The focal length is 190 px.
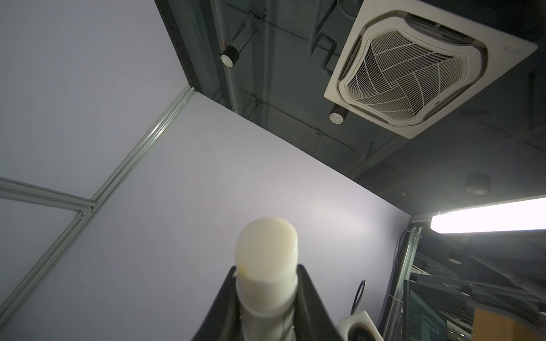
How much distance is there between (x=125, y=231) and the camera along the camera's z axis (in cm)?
65.9

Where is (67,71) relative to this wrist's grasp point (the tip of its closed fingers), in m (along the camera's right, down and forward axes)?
(-0.472, -0.264, 0.354)

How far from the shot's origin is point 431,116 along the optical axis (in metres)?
1.61

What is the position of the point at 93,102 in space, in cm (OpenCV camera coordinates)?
(-48.6, -17.1, 53.2)

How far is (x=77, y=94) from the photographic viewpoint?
48.9 cm

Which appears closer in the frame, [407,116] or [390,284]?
[390,284]

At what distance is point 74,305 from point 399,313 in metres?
1.00

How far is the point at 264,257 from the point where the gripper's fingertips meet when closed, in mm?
36

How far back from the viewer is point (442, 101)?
1.47 metres

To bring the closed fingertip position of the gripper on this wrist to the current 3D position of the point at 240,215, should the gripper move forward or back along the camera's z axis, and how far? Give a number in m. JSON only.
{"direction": "forward", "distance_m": 0.597}

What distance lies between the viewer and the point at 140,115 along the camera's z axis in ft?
2.29

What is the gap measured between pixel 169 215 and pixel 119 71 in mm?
446

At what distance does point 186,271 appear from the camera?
0.63 meters

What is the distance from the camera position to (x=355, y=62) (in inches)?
62.85

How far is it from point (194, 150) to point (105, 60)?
357 mm

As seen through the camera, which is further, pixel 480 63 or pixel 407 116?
pixel 407 116

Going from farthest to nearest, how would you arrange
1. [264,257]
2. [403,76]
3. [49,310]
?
[403,76] → [49,310] → [264,257]

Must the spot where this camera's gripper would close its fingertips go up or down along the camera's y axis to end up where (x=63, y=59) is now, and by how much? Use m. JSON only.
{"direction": "up", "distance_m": 0.280}

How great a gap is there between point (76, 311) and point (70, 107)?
0.57m

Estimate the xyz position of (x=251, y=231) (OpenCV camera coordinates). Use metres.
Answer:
(-0.007, 0.023, 0.073)

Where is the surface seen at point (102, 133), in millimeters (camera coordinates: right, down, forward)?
(-517, -102, 596)

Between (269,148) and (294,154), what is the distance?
10.4 centimetres

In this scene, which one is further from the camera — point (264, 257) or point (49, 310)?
point (49, 310)

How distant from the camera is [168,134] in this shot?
78.7 cm

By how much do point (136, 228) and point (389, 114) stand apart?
207.1 cm

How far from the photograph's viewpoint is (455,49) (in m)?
1.18

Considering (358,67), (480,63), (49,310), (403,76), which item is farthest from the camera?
(358,67)
